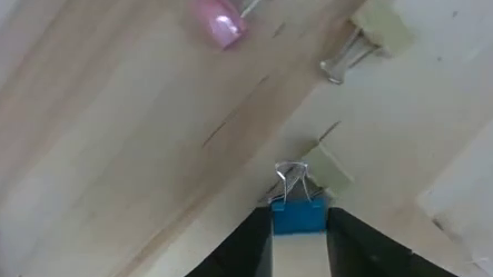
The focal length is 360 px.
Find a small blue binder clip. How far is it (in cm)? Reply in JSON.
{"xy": [298, 207], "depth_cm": 10.3}
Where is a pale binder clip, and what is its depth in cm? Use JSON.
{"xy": [380, 36], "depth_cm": 9.9}
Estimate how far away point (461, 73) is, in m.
0.10
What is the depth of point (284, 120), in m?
0.10
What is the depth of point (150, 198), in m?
0.10
